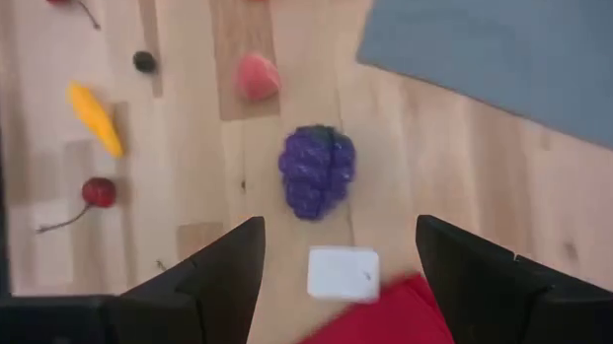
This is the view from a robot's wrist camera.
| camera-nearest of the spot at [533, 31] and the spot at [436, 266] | spot at [436, 266] |
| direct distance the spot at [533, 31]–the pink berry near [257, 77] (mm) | 193 |
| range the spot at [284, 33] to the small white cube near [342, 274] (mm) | 181 |
